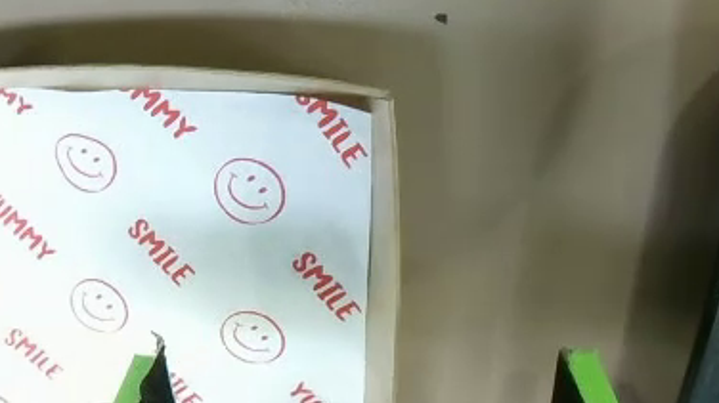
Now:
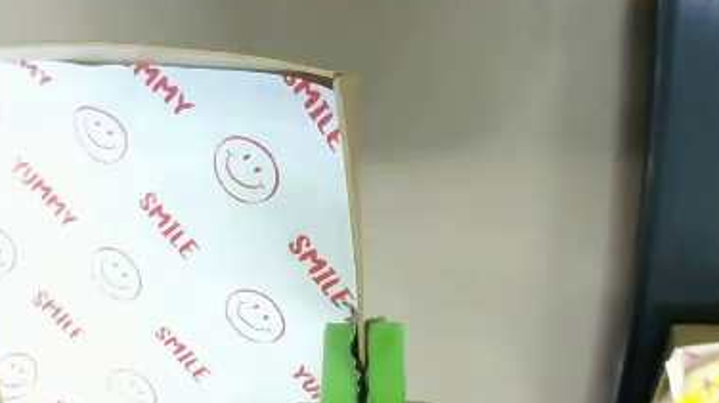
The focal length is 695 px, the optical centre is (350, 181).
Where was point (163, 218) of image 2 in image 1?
moved
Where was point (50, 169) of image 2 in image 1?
moved
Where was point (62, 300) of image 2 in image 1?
moved
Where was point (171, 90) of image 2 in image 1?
moved
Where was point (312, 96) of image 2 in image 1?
moved
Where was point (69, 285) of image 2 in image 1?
moved
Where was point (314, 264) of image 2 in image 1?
moved
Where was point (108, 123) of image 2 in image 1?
moved
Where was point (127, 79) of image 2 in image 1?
moved
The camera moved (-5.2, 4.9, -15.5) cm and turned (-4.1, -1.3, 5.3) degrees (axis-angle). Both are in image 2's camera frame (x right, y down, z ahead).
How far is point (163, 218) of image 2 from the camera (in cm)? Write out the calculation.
Same point in image 1: it moved, so can't triangulate
Depth ~ 15.0 cm
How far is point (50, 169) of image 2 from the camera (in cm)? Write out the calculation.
Same point in image 1: it moved, so can't triangulate
Depth ~ 15.1 cm
